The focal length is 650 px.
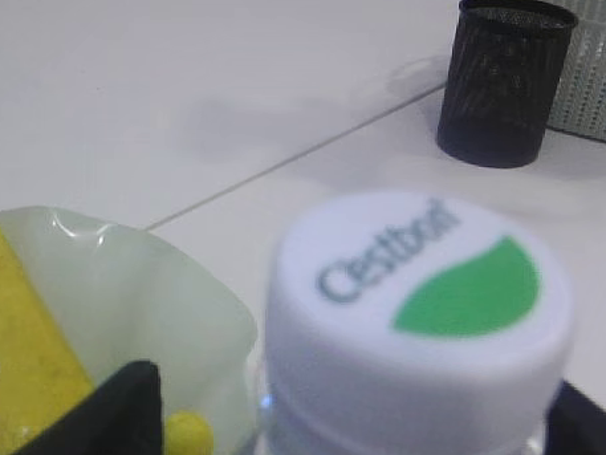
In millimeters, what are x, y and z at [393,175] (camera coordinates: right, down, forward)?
(65, -37, 468)

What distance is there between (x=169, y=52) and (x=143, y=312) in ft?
1.374

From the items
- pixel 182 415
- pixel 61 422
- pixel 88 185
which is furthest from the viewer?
pixel 88 185

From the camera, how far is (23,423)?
0.227 metres

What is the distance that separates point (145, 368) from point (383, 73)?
568 millimetres

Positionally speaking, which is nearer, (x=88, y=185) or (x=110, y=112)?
(x=88, y=185)

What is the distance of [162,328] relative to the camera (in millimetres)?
288

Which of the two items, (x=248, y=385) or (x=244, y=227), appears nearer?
(x=248, y=385)

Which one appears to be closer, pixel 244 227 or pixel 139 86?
pixel 244 227

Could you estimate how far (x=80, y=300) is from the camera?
29.4cm

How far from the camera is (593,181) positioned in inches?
18.89

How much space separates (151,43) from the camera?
666 millimetres

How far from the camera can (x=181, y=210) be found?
1.359 ft

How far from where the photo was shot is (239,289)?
350mm

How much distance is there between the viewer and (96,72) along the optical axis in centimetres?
59.0

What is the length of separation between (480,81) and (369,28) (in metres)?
0.335

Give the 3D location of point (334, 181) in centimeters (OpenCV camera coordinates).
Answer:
(2.2, -3.3, 45.7)

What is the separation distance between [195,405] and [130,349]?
0.039 metres

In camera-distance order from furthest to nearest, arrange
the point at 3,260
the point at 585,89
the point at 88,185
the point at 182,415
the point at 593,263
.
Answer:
the point at 585,89, the point at 88,185, the point at 593,263, the point at 3,260, the point at 182,415

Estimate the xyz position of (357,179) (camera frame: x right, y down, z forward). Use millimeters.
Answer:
(38, -34, 459)

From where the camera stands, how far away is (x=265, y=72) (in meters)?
0.623

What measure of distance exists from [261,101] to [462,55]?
181mm

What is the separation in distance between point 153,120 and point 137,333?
10.59 inches
